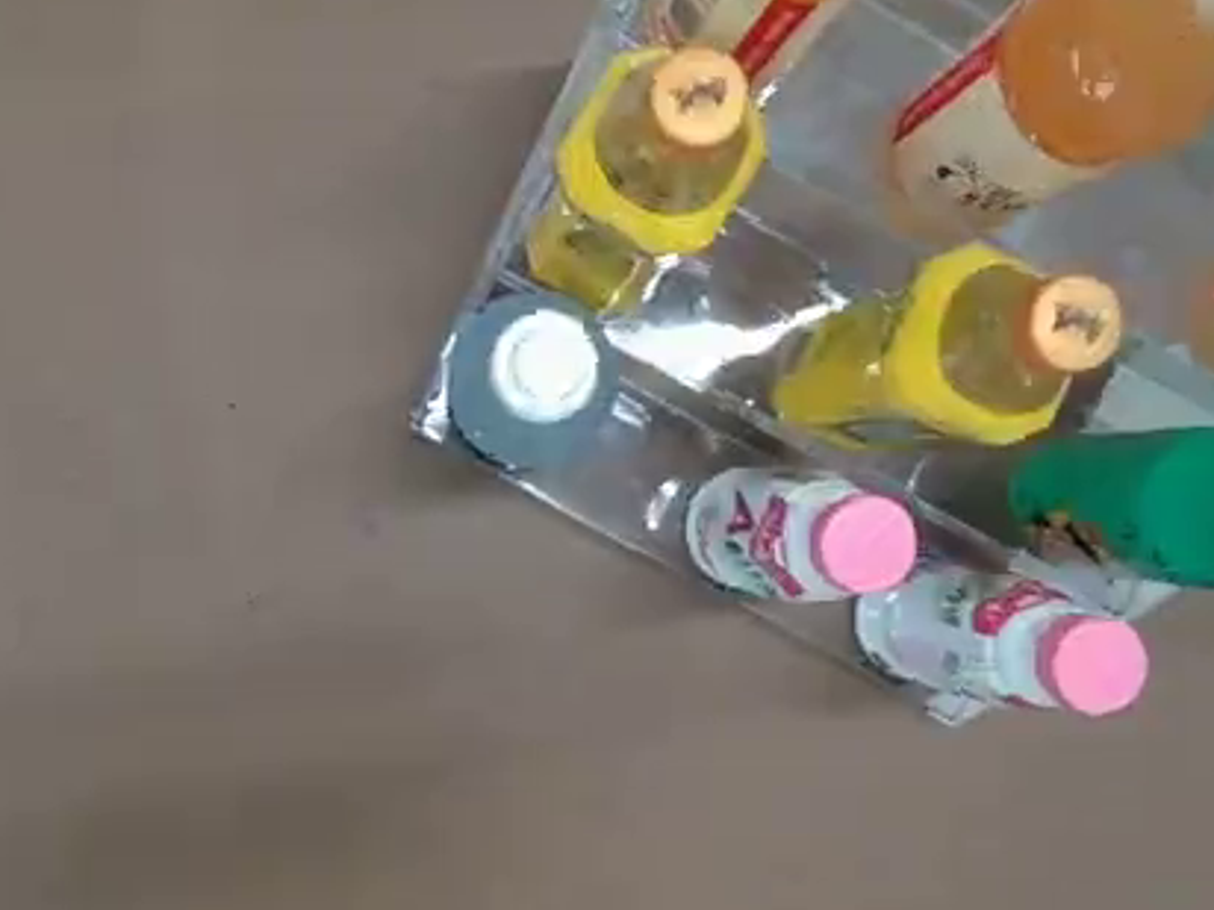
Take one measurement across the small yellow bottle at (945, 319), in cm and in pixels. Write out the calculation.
Actual span: about 6.2 cm
Edges: (944, 255), (949, 437)
Span in the image = sqrt((949 - 944)^2 + (437 - 255)^2) = 182 px
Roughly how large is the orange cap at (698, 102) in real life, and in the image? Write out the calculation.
Actual span: about 2.8 cm
Edges: (698, 48), (698, 145)
Span in the image = 145 - 48 = 97 px
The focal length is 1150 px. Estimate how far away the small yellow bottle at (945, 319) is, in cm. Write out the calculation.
Depth = focal length * actual span / span in the image = 1150 * 6.2 / 182 = 39.2 cm
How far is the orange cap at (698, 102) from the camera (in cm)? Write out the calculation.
Depth = focal length * actual span / span in the image = 1150 * 2.8 / 97 = 33.2 cm
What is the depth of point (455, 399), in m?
0.45
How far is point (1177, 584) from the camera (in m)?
0.46
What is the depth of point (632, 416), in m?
0.63
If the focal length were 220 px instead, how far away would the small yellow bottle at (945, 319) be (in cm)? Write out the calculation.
Depth = focal length * actual span / span in the image = 220 * 6.2 / 182 = 7.5 cm
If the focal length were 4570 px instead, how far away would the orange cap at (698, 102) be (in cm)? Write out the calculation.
Depth = focal length * actual span / span in the image = 4570 * 2.8 / 97 = 131.9 cm
